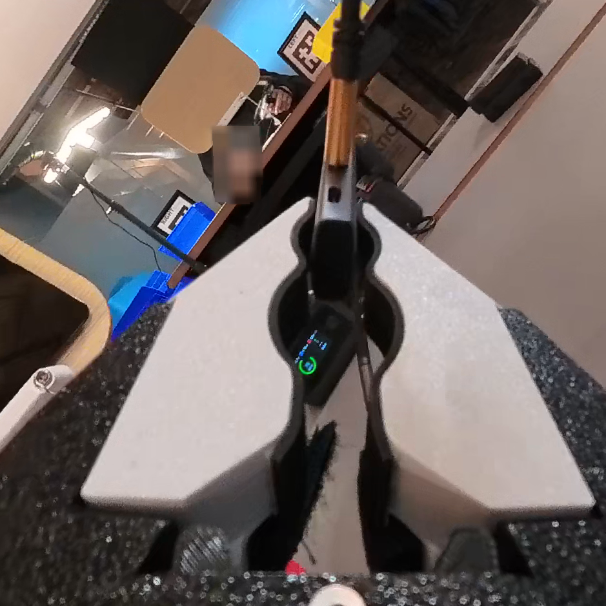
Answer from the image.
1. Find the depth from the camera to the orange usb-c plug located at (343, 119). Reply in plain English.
Depth: 4.7 inches.
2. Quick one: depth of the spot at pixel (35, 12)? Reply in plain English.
134.7 inches.
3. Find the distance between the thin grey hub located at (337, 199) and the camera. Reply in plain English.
Somewhere near 4.6 inches.
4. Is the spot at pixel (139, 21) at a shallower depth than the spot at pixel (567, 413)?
No.
